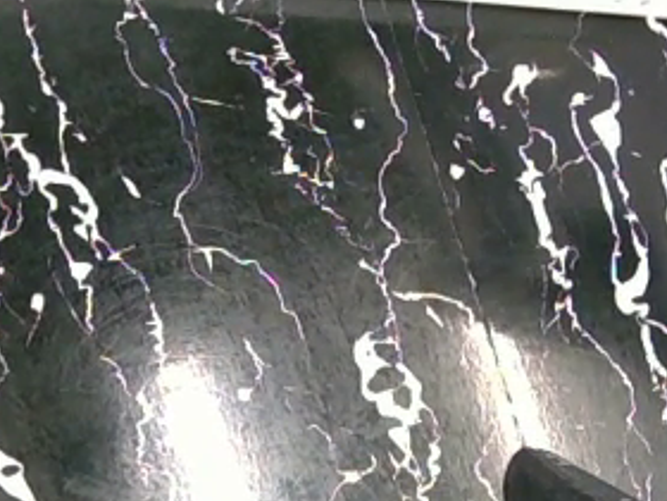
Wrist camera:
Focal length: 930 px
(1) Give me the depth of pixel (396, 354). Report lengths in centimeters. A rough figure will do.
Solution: 40 centimeters
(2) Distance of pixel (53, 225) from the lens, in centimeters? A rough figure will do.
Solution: 36 centimeters
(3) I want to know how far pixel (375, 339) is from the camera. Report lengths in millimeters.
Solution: 398 millimeters
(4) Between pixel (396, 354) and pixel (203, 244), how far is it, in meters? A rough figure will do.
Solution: 0.09 meters
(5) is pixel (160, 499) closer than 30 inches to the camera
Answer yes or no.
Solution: yes
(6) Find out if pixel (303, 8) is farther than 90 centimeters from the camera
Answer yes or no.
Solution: no
